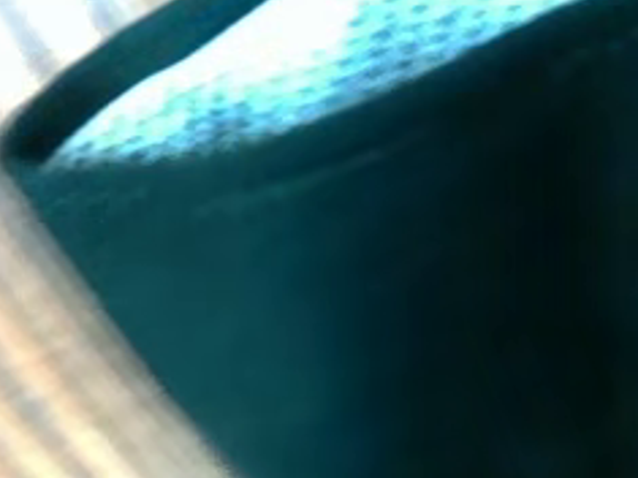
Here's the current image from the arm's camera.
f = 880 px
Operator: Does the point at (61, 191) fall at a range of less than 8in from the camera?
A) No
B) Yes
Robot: B
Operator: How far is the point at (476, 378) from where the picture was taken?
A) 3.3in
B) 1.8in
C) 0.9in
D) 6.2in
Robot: A
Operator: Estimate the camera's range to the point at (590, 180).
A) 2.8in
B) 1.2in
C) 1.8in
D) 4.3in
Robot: A
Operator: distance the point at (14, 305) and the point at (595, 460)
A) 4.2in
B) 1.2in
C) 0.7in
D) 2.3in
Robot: D
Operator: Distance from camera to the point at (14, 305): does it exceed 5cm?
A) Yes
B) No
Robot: A
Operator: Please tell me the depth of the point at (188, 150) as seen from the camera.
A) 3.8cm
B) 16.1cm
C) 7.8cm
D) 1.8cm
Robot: C
